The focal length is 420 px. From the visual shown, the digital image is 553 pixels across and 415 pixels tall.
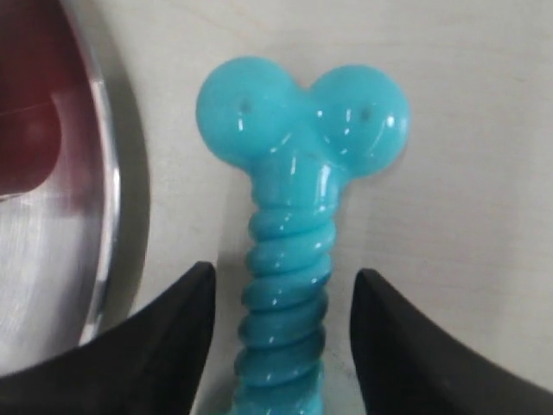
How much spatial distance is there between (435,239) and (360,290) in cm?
4.5

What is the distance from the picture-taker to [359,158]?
0.119 metres

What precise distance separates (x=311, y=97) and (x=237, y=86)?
2.1 cm

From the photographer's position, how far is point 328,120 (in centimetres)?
11.7

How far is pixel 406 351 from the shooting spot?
3.05 inches

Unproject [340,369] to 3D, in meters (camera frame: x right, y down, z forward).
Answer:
(0.021, 0.059, 0.141)

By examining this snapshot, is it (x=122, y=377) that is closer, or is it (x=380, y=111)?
(x=122, y=377)

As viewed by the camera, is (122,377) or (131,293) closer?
(122,377)

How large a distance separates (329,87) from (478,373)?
0.262 feet

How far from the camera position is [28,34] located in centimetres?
12.6

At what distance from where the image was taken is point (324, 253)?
12.0 cm

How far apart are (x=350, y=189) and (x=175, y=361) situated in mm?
81

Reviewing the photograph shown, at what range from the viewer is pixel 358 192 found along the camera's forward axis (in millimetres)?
141

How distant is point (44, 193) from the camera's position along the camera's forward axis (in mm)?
132

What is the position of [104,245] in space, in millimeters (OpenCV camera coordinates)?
(-50, 16, 125)

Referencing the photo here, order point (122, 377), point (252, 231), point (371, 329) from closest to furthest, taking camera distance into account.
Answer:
1. point (122, 377)
2. point (371, 329)
3. point (252, 231)

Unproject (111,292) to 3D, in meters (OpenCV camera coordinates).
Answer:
(-0.053, 0.033, 0.138)

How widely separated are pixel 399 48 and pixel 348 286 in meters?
0.080

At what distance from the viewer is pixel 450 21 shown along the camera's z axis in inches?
5.54

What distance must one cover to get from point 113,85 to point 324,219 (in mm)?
80

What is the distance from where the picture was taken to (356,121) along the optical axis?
0.117 meters

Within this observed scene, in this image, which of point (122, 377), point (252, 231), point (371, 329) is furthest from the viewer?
point (252, 231)
